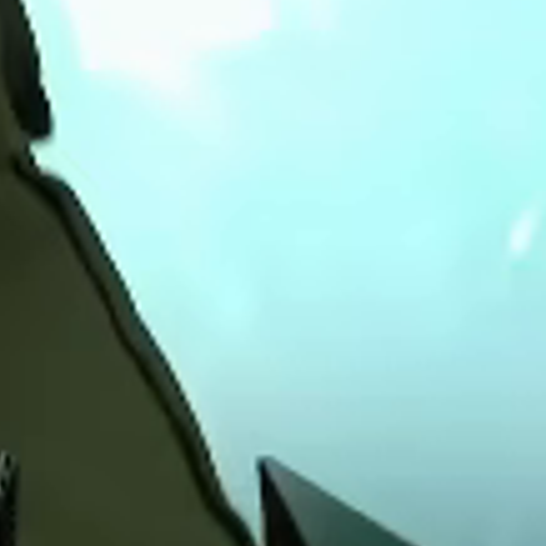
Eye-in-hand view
Estimate how far from the lens point 117,498 is. I need it in inches. Use a full sentence.
From where the picture was taken, point 117,498 is about 13.9 inches away.
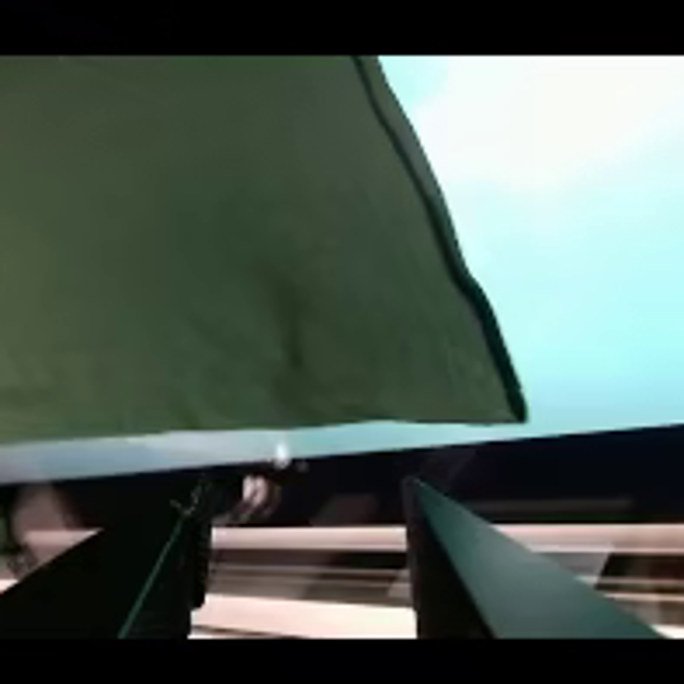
Estimate how far from the lens point 515,473 is. I need it in inches. Use a full sentence.
From where the picture was taken, point 515,473 is about 11.9 inches away.
